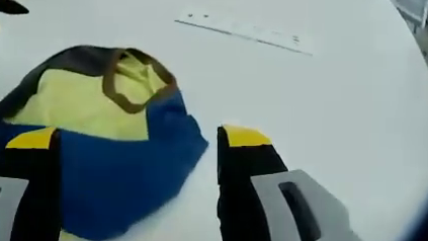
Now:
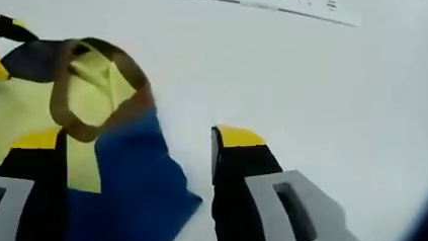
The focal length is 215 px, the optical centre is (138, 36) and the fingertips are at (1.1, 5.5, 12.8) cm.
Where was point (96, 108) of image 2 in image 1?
[139, 93]
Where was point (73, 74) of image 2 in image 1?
[116, 72]
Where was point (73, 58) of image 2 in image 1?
[118, 61]
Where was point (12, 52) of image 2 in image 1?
[63, 52]
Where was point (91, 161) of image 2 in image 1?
[139, 123]
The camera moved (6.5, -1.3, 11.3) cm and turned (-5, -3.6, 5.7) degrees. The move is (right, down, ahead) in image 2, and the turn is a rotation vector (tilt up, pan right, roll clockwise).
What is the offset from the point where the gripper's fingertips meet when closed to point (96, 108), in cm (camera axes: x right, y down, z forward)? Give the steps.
In image 1: (139, 93)
Lens distortion: small
With the camera's turn undone = (139, 93) rotated by (5, 3.6, -5.7) degrees = (157, 72)
Parallax in x = 157 - 96 = 61 px
Pixels from centre = 157 - 138 = 19 px
Depth = (focal length · move right - pixels from centre · move ahead) / parallax = (215 · 6.5 - 19 · 11.3) / 61 = (1397.5 - 214.7) / 61 = 1182.8 / 61 = 19.4 cm
Right of the camera ≈ -4.0 cm
Down from the camera ≈ 6.8 cm
Offset = (right, down, depth) - fingertips = (-4.0, 6.8, 19.4) - (1.1, 5.5, 12.8) = (-5.1, 1.3, 6.6) cm
Between the fingers? no
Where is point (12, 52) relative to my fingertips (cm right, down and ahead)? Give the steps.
In image 1: (63, 52)
Lens distortion: too large to triangulate
Depth ≈ 26.2 cm
Right of the camera ≈ -17.5 cm
Down from the camera ≈ 2.1 cm
Offset = (right, down, depth) - fingertips = (-17.5, 2.1, 26.2) - (1.1, 5.5, 12.8) = (-18.6, -3.4, 13.4) cm
Between the fingers? no
